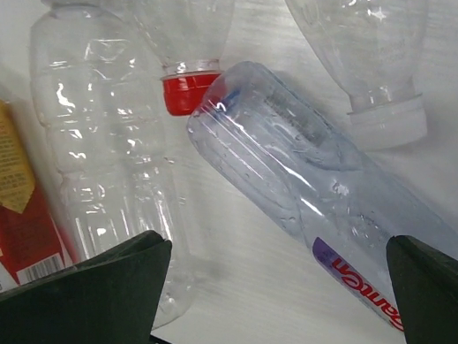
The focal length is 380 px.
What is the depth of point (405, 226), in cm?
19.4
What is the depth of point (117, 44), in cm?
20.8
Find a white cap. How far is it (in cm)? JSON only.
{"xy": [388, 126], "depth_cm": 16.3}
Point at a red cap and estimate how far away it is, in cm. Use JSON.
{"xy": [185, 87], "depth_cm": 18.6}
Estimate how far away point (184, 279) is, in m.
0.24
